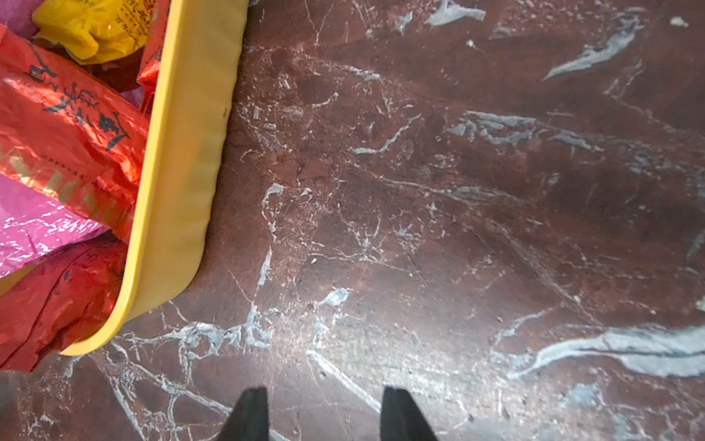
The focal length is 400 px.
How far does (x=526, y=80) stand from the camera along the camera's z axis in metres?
0.18

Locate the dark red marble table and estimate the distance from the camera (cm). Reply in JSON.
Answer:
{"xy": [565, 168], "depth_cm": 17.5}

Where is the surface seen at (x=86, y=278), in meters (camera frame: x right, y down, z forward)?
(-0.130, 0.026, 0.189)

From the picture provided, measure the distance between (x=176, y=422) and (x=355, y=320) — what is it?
140mm

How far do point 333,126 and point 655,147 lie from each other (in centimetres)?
13.6

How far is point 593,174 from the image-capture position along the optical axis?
172 mm

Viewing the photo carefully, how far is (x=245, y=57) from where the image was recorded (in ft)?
0.73

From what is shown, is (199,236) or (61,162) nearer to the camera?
(61,162)

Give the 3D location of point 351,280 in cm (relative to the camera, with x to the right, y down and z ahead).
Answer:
(-0.2, 2.8, 21.1)

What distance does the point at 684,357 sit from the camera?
16.8 cm

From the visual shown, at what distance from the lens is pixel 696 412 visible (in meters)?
0.17

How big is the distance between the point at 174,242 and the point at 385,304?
0.11 m

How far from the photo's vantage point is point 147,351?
0.860ft

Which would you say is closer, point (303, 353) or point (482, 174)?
point (482, 174)

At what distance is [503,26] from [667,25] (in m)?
0.06

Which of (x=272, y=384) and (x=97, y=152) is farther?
(x=272, y=384)

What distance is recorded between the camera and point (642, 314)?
0.17 m

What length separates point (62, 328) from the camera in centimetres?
17.8
